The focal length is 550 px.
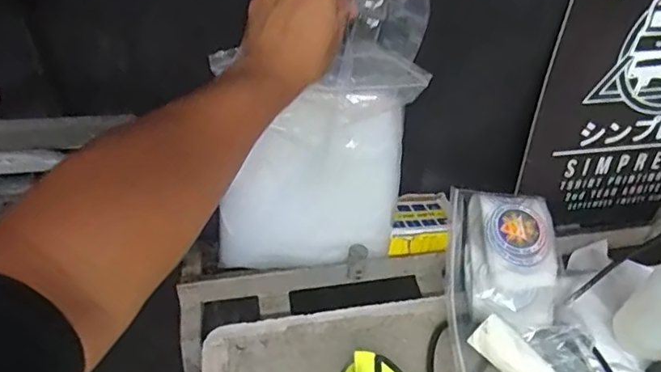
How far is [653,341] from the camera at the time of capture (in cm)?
62.1

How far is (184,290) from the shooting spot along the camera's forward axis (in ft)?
2.320

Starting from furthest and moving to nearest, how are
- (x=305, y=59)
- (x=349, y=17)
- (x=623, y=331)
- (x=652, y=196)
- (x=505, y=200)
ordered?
(x=652, y=196) > (x=505, y=200) > (x=623, y=331) > (x=349, y=17) > (x=305, y=59)

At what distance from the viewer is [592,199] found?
2.718 feet

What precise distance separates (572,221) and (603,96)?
9.25 inches

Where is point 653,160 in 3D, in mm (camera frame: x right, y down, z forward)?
(485, -38, 806)

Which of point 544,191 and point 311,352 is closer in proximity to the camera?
point 311,352

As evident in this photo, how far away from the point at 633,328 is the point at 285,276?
1.410ft

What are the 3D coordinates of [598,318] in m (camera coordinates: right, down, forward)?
(0.344, 0.170, 0.694)

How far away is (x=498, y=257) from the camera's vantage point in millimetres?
721

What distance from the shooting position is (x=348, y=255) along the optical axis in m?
0.722

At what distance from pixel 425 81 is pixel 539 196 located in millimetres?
315

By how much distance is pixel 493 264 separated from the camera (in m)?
0.718

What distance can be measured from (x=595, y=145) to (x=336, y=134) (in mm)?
407

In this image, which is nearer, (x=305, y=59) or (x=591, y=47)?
(x=305, y=59)

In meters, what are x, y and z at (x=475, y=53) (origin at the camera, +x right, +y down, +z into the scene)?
(0.182, -0.167, 0.681)

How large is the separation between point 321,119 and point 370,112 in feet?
0.183

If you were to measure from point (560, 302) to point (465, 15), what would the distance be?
1.272 feet

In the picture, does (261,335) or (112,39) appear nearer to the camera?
(112,39)

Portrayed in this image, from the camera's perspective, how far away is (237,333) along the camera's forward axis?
673 millimetres

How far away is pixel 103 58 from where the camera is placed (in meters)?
0.538

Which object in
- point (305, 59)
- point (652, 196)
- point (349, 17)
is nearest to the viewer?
point (305, 59)

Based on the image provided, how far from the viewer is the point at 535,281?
69.8cm
